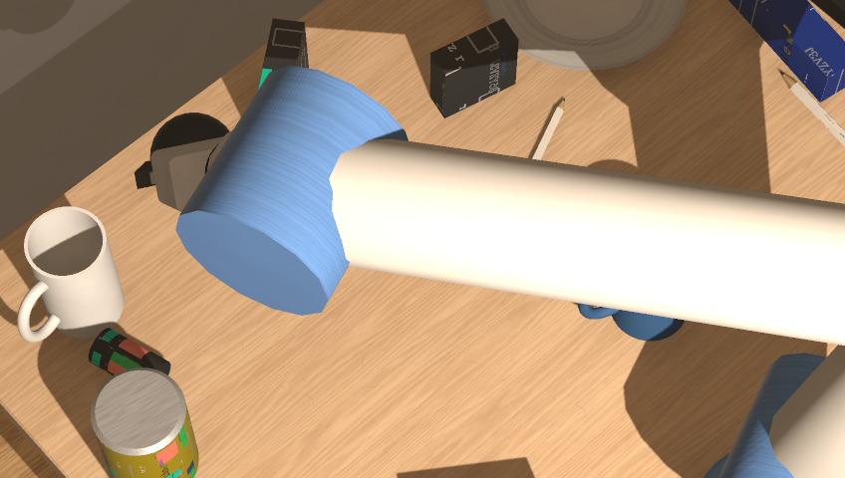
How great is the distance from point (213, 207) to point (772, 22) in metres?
0.753

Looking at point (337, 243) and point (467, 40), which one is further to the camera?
point (467, 40)

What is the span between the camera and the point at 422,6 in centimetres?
190.6

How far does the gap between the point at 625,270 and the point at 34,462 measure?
4.326 ft

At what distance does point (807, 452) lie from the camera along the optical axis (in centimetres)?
142.0

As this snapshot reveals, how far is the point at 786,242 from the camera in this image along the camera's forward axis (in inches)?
47.81

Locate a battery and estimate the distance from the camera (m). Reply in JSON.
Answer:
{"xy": [123, 355], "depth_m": 1.705}

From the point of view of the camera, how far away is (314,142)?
1.286m

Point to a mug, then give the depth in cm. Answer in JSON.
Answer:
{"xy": [78, 294], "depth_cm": 167.7}

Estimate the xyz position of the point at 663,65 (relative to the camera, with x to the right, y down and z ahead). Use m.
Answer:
(0.218, -0.157, 1.876)

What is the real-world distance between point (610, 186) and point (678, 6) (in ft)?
2.199

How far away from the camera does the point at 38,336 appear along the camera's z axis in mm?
1706

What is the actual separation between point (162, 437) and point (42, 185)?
78.0cm

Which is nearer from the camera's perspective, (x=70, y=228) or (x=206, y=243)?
(x=206, y=243)

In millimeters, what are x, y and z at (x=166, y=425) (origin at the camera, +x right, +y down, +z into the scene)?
(-196, 143, 1592)

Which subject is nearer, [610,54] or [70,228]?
[70,228]

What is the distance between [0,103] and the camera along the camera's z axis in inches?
83.89

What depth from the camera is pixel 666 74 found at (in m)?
1.871

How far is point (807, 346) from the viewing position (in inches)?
68.67
